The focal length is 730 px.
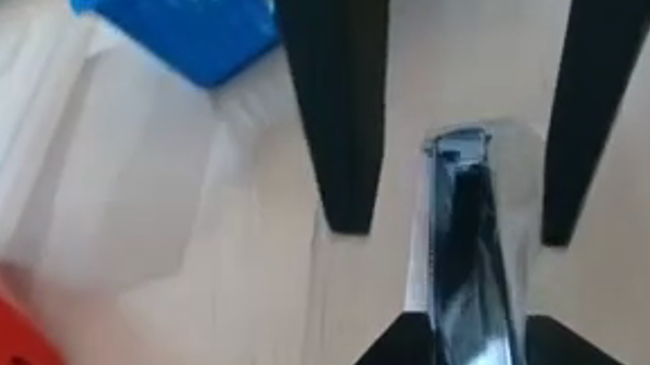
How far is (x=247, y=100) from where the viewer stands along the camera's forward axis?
0.909ft

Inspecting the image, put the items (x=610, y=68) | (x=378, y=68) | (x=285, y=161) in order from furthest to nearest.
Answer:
1. (x=285, y=161)
2. (x=378, y=68)
3. (x=610, y=68)

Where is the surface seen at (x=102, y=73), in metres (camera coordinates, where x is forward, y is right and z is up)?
(0.350, -0.099, 0.049)

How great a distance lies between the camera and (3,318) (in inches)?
8.25

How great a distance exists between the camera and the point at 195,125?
0.284m

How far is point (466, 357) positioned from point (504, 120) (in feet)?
0.351

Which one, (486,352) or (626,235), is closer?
(486,352)

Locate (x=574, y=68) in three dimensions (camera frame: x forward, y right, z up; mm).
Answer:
(98, 35, 16)

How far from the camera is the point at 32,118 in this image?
35.6 cm

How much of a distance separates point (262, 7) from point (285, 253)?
0.330 feet

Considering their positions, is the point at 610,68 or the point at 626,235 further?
the point at 626,235

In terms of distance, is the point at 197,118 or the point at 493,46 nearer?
the point at 493,46

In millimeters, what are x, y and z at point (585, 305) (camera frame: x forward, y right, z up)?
(158, 59, -28)

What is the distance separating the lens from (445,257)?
112 millimetres

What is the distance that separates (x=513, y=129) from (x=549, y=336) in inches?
4.40

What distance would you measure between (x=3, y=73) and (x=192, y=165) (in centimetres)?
19.1

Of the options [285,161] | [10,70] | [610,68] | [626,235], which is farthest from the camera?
[10,70]

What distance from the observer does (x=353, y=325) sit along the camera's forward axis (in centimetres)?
18.7

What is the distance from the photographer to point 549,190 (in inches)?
3.92

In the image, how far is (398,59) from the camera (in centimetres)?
24.8

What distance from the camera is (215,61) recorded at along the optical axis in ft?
0.922

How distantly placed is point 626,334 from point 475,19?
12.8 centimetres

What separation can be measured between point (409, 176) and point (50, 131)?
192 mm
